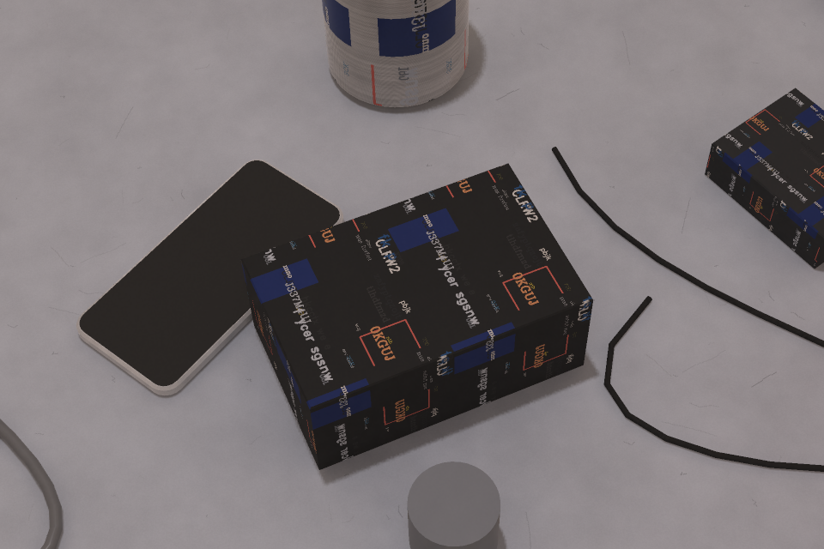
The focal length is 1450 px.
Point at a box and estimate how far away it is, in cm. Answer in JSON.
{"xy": [417, 313], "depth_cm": 72.7}
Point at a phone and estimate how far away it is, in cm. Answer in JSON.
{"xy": [200, 278], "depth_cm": 81.1}
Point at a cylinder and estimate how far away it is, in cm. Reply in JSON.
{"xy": [453, 509], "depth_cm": 69.4}
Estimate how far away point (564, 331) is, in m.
0.744
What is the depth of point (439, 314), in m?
0.727
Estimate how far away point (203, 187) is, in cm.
85.9
